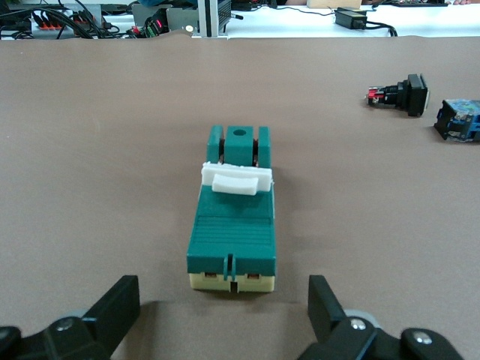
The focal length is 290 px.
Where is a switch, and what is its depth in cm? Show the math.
Pixel: (232, 225)
Endpoints: (196, 208), (274, 208)
Span in pixels = 274 - 196 = 78 px
Real span ≈ 4.3 cm
Distance = focal length × real span / span in pixels = 290 × 4.3 / 78 = 16.0 cm
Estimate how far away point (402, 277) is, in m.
0.160
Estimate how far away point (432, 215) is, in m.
0.199
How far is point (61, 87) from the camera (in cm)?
40.7
